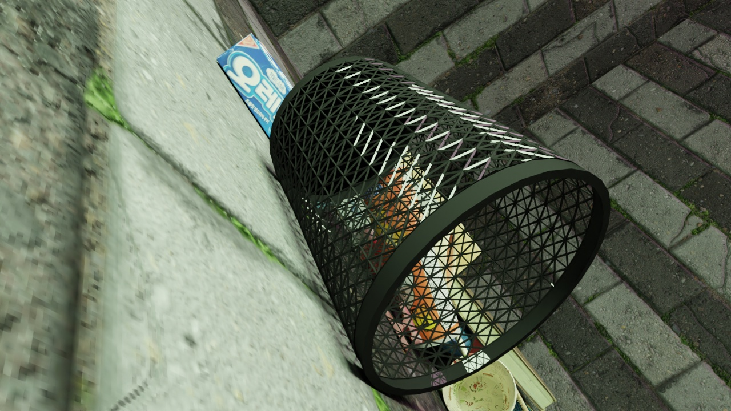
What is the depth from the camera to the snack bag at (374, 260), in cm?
70.2
